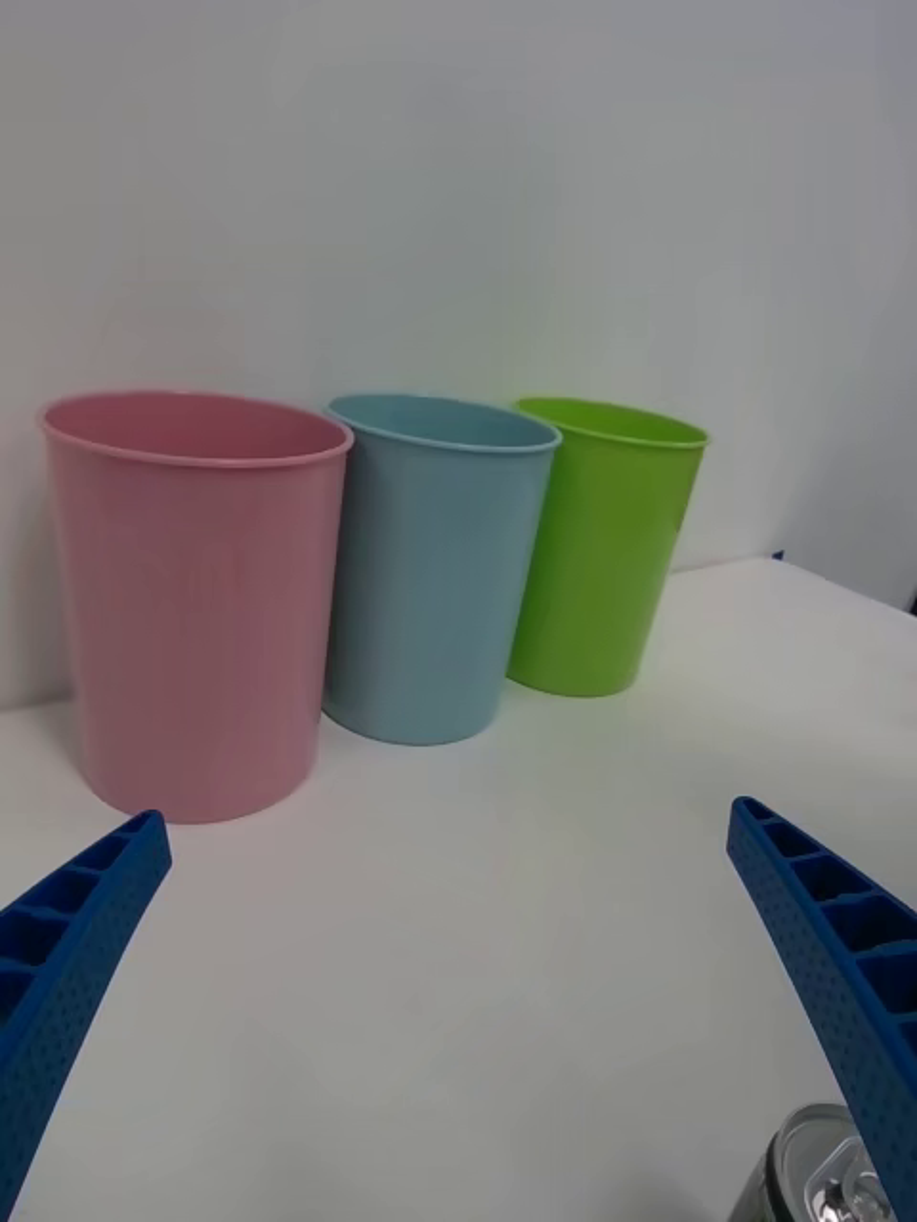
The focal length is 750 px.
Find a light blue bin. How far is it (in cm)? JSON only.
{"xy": [438, 527], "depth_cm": 47.2}
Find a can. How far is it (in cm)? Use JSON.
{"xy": [816, 1159], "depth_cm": 21.8}
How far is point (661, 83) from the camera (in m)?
0.62
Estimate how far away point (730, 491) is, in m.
0.96
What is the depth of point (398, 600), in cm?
49.7
